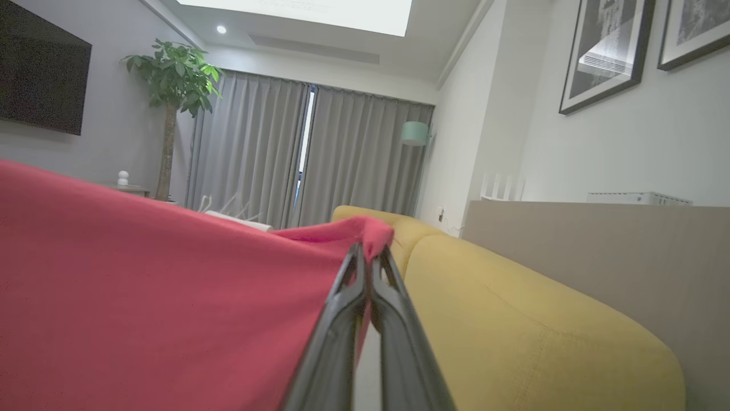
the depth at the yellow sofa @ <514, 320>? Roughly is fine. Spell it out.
forty-eight centimetres

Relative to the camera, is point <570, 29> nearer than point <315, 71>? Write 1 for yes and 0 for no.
1

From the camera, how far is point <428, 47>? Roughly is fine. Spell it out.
two hundred seventy-seven centimetres

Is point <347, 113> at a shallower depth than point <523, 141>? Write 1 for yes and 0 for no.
0

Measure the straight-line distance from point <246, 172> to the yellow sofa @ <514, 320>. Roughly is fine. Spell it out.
three hundred seventy-one centimetres

